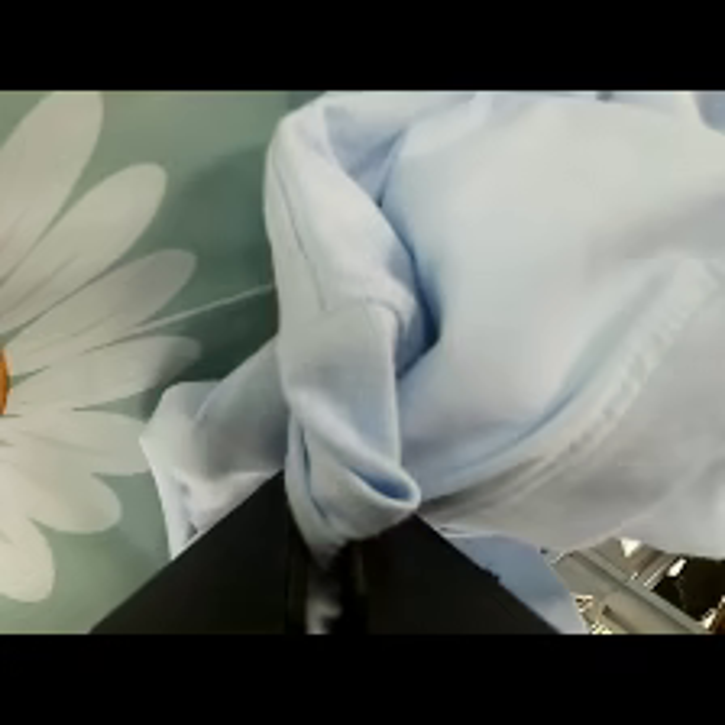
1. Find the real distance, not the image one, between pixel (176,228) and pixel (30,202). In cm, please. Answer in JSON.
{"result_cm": 3.0}
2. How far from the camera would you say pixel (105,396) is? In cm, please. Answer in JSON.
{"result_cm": 16.1}
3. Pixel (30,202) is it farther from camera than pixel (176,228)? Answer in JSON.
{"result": false}
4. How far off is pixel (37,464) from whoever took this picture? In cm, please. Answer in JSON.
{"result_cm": 15.9}
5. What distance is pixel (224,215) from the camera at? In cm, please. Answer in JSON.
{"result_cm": 16.1}
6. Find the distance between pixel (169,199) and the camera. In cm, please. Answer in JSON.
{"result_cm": 15.1}
